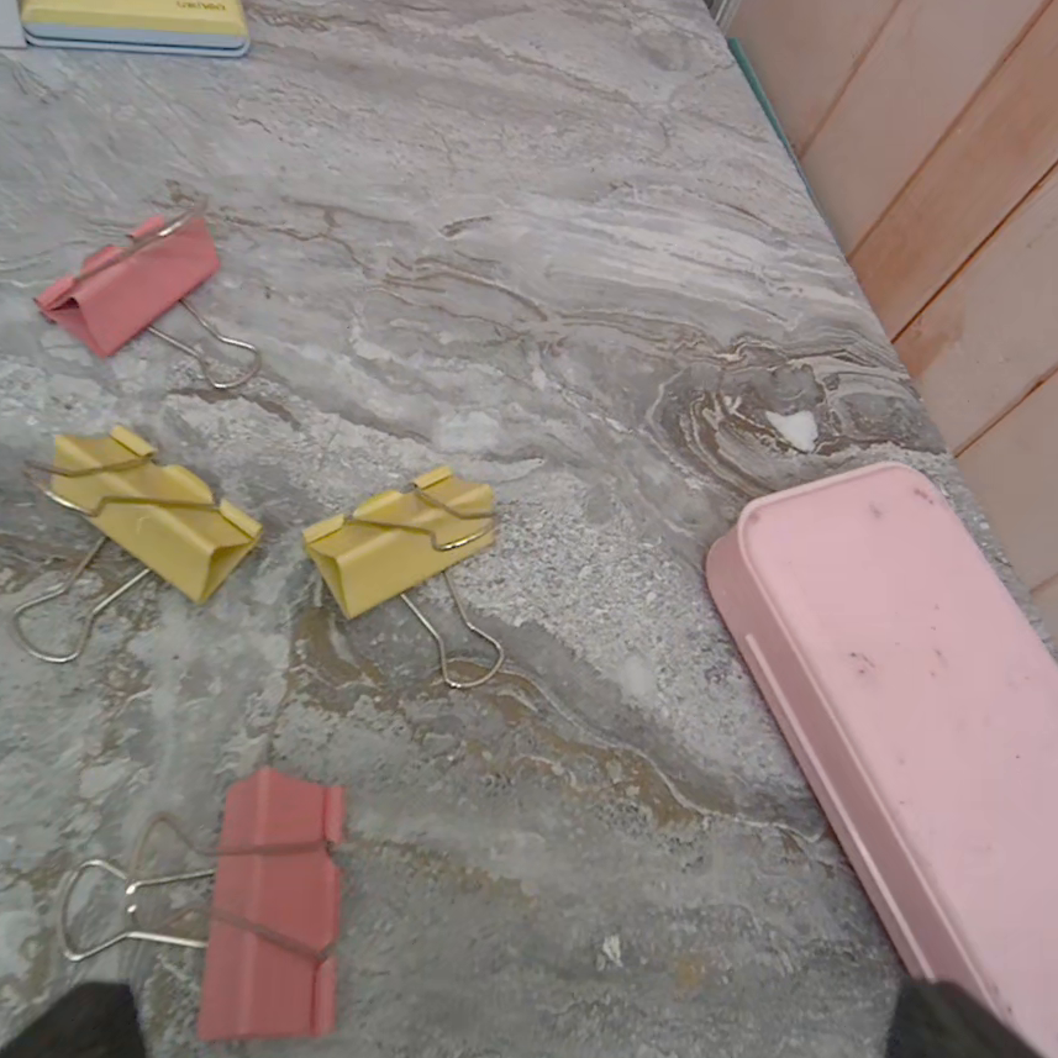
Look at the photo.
**Question:** Taking the pink case near column 1033, row 884 as the fixed target, in which direction, right or left, must the pink clip near column 129, row 282 travel within the frame?
**Answer:** Right.

**Question:** Judging by the photo, is the yellow clip near column 409, row 535 more to the left or more to the right than the pink case near column 1033, row 884?
**Answer:** Left.

**Question:** Relative to where the pink clip near column 129, row 282 is in the frame, is the yellow clip near column 409, row 535 up or down?
**Answer:** Down.

